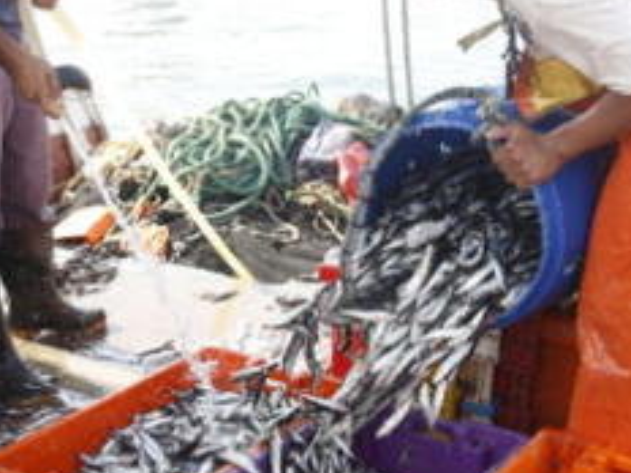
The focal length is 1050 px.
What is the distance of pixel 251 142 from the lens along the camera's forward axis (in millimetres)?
9770

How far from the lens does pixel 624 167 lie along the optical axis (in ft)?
10.3

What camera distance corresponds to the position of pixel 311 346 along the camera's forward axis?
12.2 ft

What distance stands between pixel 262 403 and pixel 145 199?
5935 mm

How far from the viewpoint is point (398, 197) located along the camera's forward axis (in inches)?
154

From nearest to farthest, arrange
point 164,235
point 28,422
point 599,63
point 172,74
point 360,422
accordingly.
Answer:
point 599,63
point 360,422
point 28,422
point 164,235
point 172,74

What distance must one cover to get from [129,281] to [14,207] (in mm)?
1459

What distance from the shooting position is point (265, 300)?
624 cm

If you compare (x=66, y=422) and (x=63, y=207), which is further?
(x=63, y=207)

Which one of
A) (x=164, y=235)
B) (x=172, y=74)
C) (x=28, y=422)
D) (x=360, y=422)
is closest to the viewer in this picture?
(x=360, y=422)

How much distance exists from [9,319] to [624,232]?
354 centimetres

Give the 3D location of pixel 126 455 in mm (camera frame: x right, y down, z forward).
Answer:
(-649, 757, 3708)

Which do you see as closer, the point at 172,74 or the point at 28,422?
the point at 28,422

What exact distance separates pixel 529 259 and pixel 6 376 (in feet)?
8.07

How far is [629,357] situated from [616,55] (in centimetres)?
96

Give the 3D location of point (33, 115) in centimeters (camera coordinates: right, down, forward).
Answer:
(-129, -56, 494)

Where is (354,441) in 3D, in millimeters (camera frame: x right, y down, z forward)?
(139, 707, 3632)

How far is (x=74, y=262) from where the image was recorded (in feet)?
23.2

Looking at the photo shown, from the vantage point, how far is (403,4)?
5429 mm

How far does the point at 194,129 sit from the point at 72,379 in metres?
5.84

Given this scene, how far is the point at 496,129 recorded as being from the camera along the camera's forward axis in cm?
319

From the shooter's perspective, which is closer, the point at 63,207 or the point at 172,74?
the point at 63,207

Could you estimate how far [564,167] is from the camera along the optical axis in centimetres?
322
